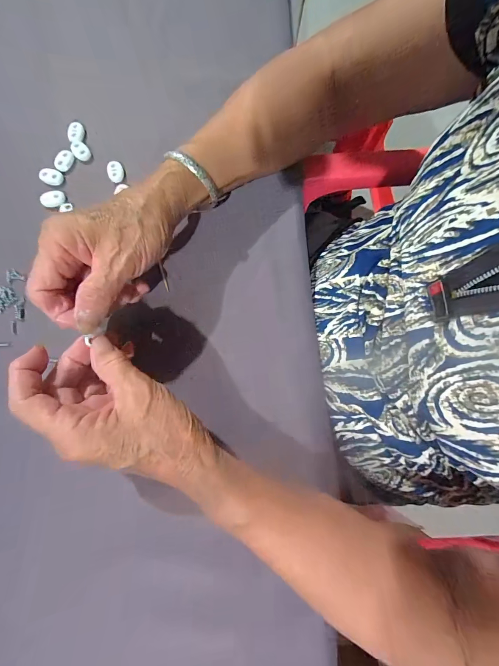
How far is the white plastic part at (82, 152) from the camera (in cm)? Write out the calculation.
Edge pixels: (73, 142), (88, 162)
True span: about 2.5 cm
Apparent span = sqrt((88 - 73)^2 + (162 - 142)^2) = 25 px
Focal length: about 300 px
Depth = focal length * true span / apparent span = 300 * 2.5 / 25 = 30.0 cm
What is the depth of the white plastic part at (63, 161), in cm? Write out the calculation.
Edge pixels: (70, 151), (57, 169)
True span: about 2.3 cm
Apparent span = sqrt((70 - 57)^2 + (169 - 151)^2) = 22 px
Depth = focal length * true span / apparent span = 300 * 2.3 / 22 = 31.4 cm
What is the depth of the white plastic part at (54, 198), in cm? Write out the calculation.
Edge pixels: (39, 199), (66, 199)
True span: about 2.6 cm
Apparent span = 66 - 39 = 27 px
Depth = focal length * true span / apparent span = 300 * 2.6 / 27 = 28.9 cm
